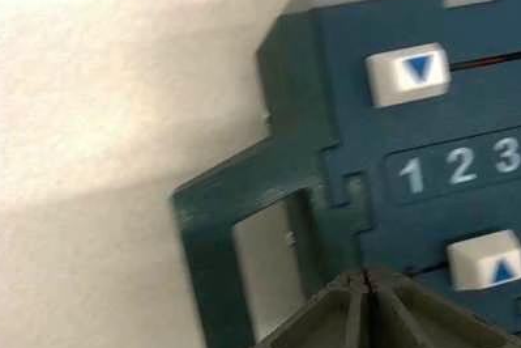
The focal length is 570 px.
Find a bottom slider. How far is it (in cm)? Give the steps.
Position in the image: (489, 261)
Edges: (481, 236), (493, 287)
Apparent span = √((493 - 481)² + (287 - 236)²) = 52 px
Real span ≈ 1.5 cm
Distance = focal length · real span / apparent span = 570 · 1.5 / 52 = 16.4 cm
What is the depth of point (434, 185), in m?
0.163
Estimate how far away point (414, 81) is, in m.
0.144
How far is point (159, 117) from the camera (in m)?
0.229
